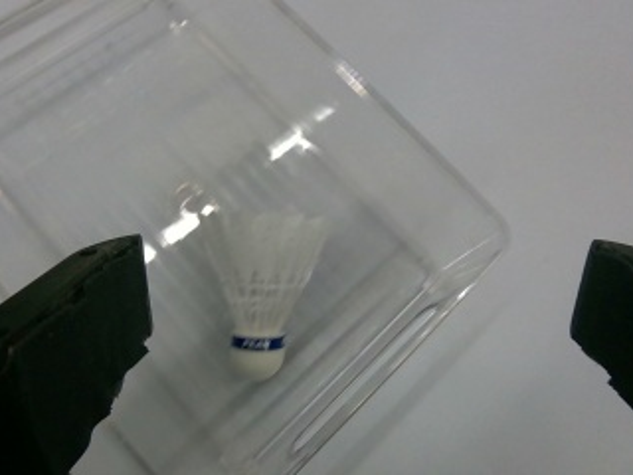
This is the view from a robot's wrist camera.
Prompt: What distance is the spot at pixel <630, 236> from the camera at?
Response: Roughly 0.260 meters.

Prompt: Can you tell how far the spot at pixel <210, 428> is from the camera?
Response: Roughly 0.212 meters.

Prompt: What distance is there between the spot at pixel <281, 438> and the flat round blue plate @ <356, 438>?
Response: I can't see the flat round blue plate here.

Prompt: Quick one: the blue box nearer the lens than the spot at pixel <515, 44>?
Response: I can't tell, because I don't see any blue box.

